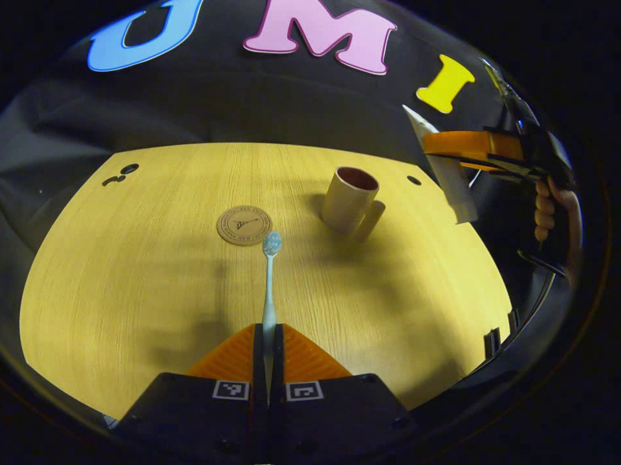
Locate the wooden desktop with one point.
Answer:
(129, 271)

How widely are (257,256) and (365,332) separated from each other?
193mm

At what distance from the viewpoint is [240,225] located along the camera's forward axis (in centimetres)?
31.5

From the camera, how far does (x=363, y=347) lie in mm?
226

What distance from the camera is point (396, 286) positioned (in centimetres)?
30.9

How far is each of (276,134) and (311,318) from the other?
0.545 m

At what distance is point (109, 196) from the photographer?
27.9 centimetres

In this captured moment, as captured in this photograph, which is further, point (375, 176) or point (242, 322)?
point (375, 176)

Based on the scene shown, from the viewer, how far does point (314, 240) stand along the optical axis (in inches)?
13.19

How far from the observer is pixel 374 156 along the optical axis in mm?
674

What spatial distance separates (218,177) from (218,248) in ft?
0.692

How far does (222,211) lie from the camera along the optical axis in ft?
1.081

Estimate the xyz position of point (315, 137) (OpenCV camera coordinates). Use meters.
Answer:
(0.027, -0.329, 0.574)

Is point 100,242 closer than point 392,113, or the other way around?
point 100,242

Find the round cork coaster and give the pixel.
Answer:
(244,225)

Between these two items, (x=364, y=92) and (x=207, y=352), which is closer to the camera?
(x=207, y=352)

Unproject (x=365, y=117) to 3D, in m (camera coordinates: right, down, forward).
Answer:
(0.182, -0.383, 0.514)

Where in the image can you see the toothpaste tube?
[442, 170]

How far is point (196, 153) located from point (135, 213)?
273 mm

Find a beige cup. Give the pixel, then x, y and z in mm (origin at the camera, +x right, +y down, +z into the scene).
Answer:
[347,199], at (59, -57, 316)

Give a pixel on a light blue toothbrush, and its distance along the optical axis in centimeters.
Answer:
(269, 284), 15.1 centimeters

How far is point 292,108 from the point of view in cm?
46.5
